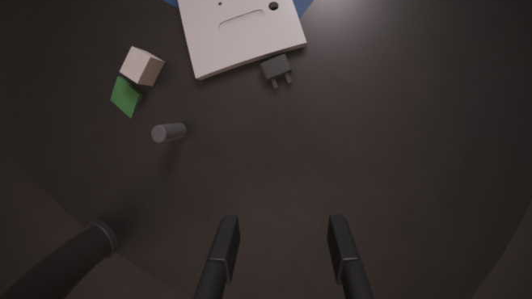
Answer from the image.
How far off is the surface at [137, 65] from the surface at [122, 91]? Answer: approx. 0.083 m
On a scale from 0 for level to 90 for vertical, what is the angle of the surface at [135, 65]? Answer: approx. 0°
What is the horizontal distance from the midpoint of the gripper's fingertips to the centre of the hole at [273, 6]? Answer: approx. 0.237 m
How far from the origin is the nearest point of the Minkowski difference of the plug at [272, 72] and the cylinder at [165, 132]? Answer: approx. 0.155 m
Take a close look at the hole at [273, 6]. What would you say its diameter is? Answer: approx. 0.016 m
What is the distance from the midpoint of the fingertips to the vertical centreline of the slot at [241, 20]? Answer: approx. 0.228 m
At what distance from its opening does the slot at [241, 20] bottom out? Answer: approx. 0.003 m
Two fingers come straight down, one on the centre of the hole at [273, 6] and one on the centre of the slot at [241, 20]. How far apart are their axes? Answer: approx. 0.054 m
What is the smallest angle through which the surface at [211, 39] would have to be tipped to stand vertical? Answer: approx. 90°
